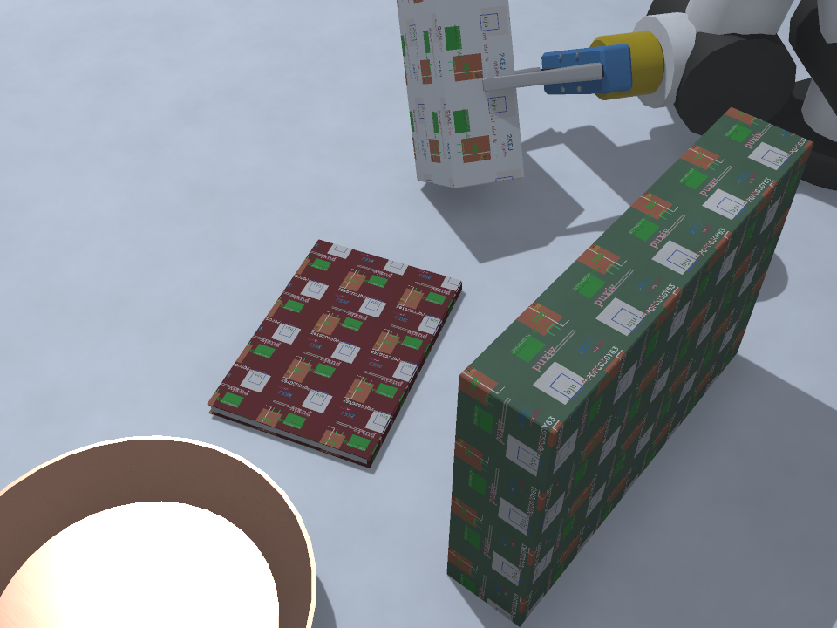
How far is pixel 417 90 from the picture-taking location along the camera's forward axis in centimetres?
91.4

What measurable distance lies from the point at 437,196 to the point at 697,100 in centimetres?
25.0

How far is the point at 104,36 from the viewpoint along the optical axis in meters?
1.132

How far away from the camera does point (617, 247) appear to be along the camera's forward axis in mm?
607

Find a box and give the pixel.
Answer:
(612, 361)

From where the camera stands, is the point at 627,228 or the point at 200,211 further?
the point at 200,211

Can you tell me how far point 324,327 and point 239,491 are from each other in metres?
0.172

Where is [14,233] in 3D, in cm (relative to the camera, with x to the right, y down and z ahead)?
(-35.8, -7.1, 91.9)

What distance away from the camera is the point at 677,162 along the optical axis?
661 millimetres

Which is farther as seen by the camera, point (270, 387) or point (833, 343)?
point (833, 343)

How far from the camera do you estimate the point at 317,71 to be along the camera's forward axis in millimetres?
1092

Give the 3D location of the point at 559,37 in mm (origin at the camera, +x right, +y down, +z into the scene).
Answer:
(155, -303, 1139)

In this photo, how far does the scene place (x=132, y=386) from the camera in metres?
0.804

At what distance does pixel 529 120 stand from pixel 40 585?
627mm

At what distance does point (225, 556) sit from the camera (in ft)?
2.302

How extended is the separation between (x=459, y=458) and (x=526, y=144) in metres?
0.494

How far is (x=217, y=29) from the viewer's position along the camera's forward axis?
1.144m

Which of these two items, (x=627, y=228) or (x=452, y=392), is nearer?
(x=627, y=228)
